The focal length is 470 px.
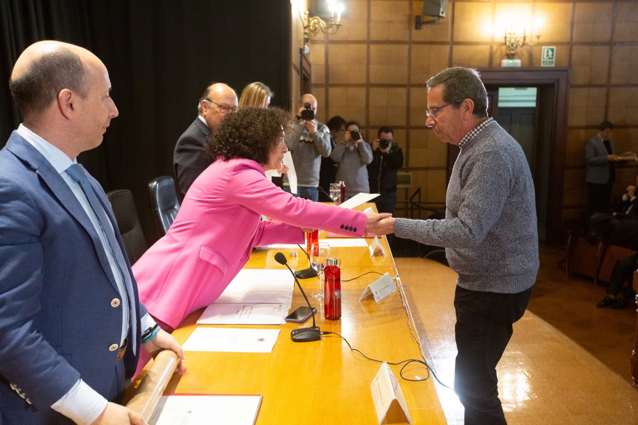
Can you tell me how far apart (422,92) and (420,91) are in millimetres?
38

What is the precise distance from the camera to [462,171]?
1605mm

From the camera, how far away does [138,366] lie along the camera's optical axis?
1.21m

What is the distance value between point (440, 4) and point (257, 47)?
3.13 m

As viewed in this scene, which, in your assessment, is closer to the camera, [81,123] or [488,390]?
[81,123]

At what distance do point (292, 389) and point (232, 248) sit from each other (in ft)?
1.98

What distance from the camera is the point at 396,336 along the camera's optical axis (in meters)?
1.40

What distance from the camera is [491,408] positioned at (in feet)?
5.34

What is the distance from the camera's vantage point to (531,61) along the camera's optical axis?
6.61 metres

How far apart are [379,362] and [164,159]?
10.2 ft

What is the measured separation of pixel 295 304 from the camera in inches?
64.4

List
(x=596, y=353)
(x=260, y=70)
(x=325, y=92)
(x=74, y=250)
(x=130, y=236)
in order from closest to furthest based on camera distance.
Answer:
(x=74, y=250) < (x=130, y=236) < (x=596, y=353) < (x=260, y=70) < (x=325, y=92)

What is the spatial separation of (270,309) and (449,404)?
137 centimetres

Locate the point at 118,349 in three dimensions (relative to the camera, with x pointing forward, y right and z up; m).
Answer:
(0.92, -0.39, -0.27)

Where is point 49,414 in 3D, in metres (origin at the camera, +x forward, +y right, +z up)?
(0.83, -0.47, -0.35)

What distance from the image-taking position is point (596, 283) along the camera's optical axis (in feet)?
16.5

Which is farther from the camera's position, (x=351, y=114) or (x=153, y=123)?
(x=351, y=114)

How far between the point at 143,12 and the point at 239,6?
0.75 meters

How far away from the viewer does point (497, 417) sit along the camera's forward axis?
5.31ft

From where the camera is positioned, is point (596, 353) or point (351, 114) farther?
point (351, 114)

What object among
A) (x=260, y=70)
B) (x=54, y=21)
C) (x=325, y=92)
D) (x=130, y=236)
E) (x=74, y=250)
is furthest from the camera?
(x=325, y=92)

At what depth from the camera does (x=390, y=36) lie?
657 cm

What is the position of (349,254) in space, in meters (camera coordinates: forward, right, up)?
(2.34, 0.15, -0.21)
